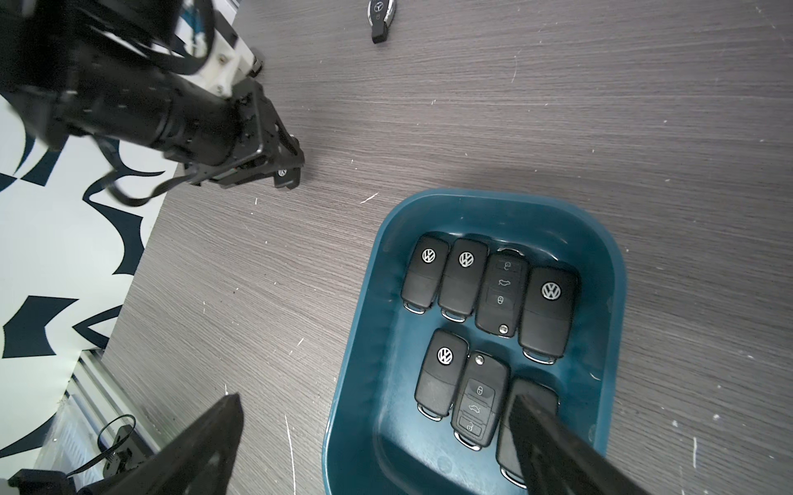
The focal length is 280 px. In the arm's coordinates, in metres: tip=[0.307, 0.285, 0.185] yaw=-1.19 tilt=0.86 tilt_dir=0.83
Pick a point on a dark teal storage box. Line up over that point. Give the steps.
Dark teal storage box: pixel (389, 451)
Where the gripper would land: (470, 368)
Gap right in the picture ≈ -0.080 m
Gap up in the picture ≈ -0.070 m
Picture right, in the arm's axes = (cos(yaw), sin(yaw)) = (cos(-1.19), sin(-1.19)) = (0.372, -0.928)
Picture up, in the arm's axes = (-sin(yaw), cos(yaw)) = (0.928, 0.372)
Move = gap right × picture right + gap up × picture up = -0.080 × (0.372, -0.928) + (-0.070) × (0.928, 0.372) = (-0.095, 0.048) m
Goal = tip + move = (0.307, 0.285) + (-0.095, 0.048) = (0.212, 0.333) m
Distance to move = √((-0.095)² + 0.048²) = 0.106 m
Lined up before moving (within 0.02 m)? 0.106 ≥ 0.02, so no
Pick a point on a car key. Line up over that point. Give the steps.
Car key: pixel (444, 358)
Where the gripper would land: (470, 368)
Gap right in the picture ≈ -0.020 m
Gap up in the picture ≈ 0.007 m
Picture right, in the arm's axes = (cos(yaw), sin(yaw)) = (cos(-1.19), sin(-1.19)) = (0.372, -0.928)
Picture up, in the arm's axes = (-sin(yaw), cos(yaw)) = (0.928, 0.372)
Move = gap right × picture right + gap up × picture up = -0.020 × (0.372, -0.928) + 0.007 × (0.928, 0.372) = (-0.001, 0.021) m
Goal = tip + move = (0.307, 0.285) + (-0.001, 0.021) = (0.306, 0.306) m
Distance to move = √((-0.001)² + 0.021²) = 0.021 m
Lined up before moving (within 0.02 m)? 0.021 ≥ 0.02, so no
